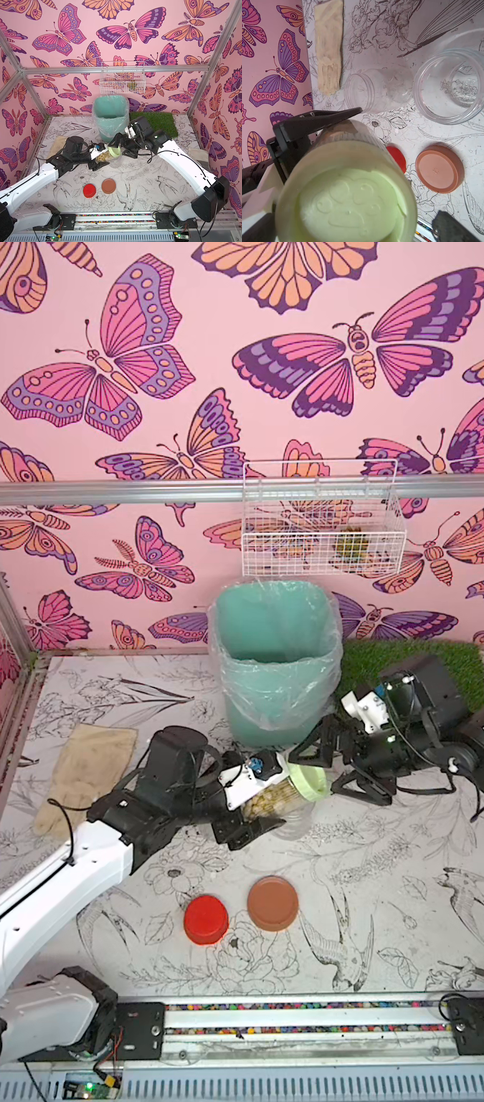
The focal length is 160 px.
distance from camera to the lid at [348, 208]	90 millimeters
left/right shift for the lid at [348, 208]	left: 5 millimeters
